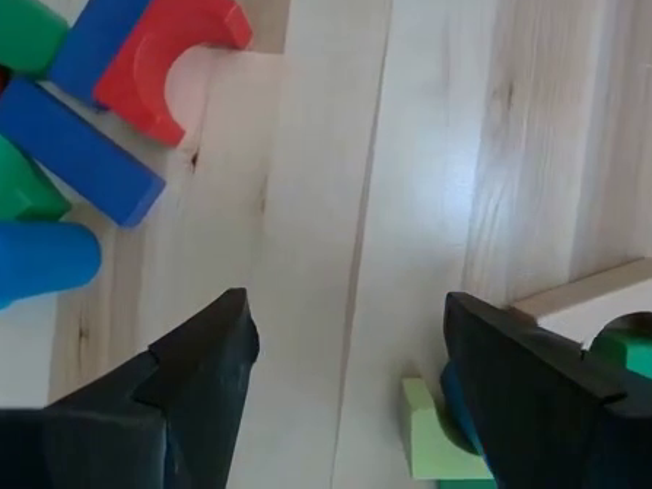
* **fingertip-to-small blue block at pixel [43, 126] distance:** 161 mm
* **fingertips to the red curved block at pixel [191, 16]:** 55 mm left, 68 mm up, 102 mm forward
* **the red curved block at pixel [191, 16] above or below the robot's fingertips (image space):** above
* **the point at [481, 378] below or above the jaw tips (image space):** below
